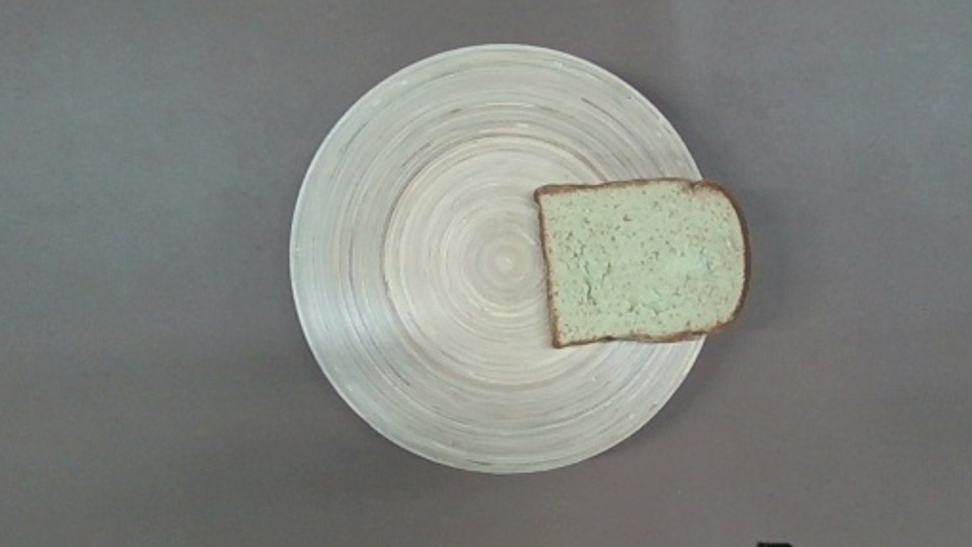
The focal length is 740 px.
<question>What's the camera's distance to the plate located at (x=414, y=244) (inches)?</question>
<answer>21 in</answer>
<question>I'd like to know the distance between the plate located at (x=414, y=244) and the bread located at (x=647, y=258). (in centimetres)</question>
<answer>17 cm</answer>
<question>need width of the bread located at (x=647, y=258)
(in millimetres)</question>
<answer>140 mm</answer>
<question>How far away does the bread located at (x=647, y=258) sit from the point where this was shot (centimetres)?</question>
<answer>50 cm</answer>
